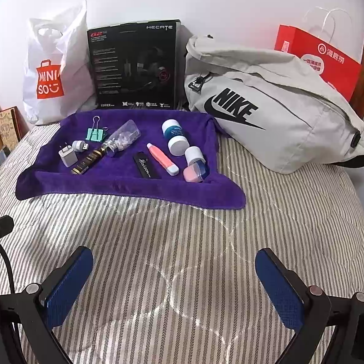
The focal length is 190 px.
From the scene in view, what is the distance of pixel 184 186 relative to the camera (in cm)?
25.6

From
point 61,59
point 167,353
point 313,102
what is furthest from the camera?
point 61,59

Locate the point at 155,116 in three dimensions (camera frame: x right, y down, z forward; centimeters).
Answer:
(-5.6, -14.3, 39.6)

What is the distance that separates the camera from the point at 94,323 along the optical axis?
0.519 feet

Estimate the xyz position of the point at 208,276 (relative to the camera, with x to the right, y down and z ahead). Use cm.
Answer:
(3.4, 11.4, 21.0)

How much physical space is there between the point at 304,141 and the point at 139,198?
0.281 m

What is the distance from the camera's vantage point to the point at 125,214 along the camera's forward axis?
0.264 m

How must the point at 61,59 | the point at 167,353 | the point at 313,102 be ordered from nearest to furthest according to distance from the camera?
the point at 167,353
the point at 313,102
the point at 61,59

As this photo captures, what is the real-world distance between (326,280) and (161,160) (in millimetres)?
335

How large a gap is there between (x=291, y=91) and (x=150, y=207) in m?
0.302

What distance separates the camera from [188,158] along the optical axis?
1.009 ft

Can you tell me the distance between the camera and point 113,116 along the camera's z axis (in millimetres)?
397

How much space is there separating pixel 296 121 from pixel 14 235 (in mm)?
505

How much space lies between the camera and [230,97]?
1.090ft

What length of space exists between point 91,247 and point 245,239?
0.694 feet

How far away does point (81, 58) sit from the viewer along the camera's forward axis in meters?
0.334

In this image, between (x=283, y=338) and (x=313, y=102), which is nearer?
(x=283, y=338)

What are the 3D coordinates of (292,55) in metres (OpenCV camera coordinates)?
(0.207, -0.239, 0.254)

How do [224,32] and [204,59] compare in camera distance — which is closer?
[204,59]

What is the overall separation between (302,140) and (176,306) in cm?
30.2

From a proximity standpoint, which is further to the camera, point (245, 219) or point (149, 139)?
point (149, 139)

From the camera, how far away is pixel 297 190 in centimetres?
31.0

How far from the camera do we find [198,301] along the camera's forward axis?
0.619ft
